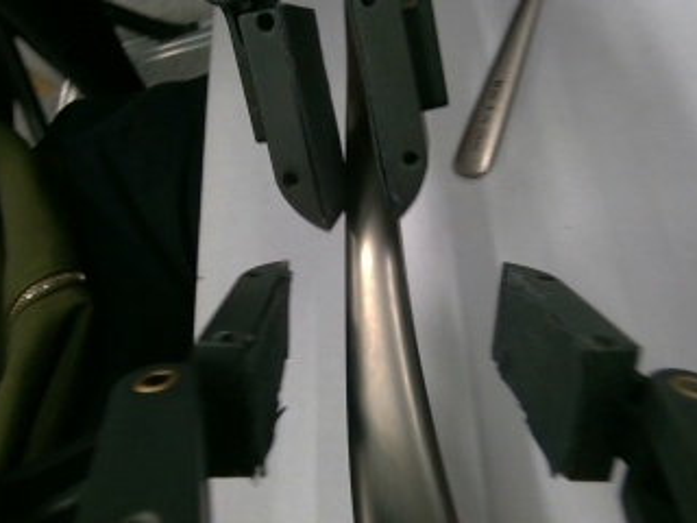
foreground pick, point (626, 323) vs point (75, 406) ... Point (626, 323)
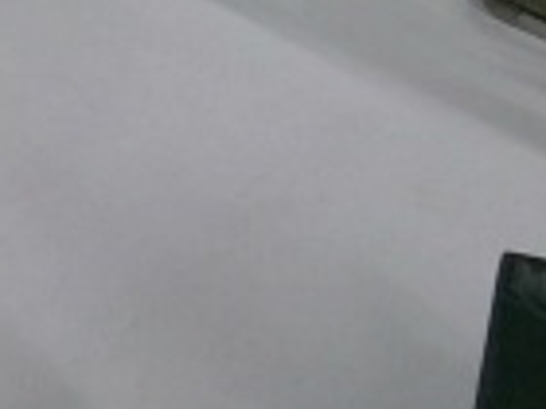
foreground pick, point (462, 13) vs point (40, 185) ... Point (40, 185)
